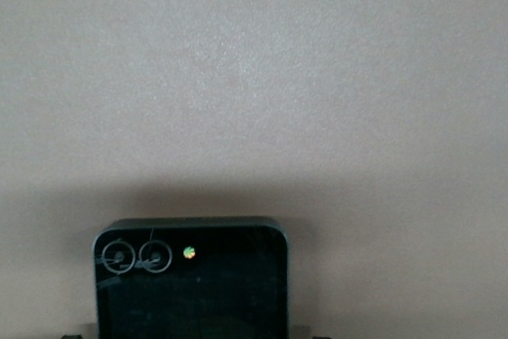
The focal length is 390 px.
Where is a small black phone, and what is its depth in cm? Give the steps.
Location: (191, 290)
Endpoints: (99, 326), (287, 322)
Apparent span = √((287 − 99)² + (326 − 322)²) = 188 px
Actual span ≈ 6.5 cm
Distance = focal length × actual span / apparent span = 390 × 6.5 / 188 = 13.5 cm
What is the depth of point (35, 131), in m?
0.143
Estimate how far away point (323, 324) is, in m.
0.156
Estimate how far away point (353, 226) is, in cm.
15.0
